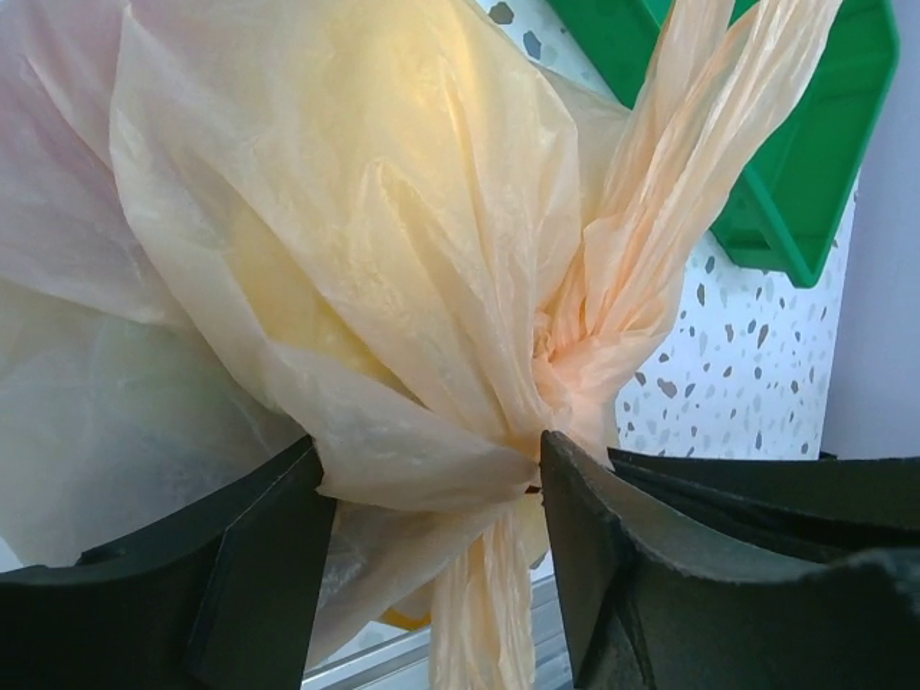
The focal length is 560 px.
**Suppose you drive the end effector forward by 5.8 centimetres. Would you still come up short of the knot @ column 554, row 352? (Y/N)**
N.

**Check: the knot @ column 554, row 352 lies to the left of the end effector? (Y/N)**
N.

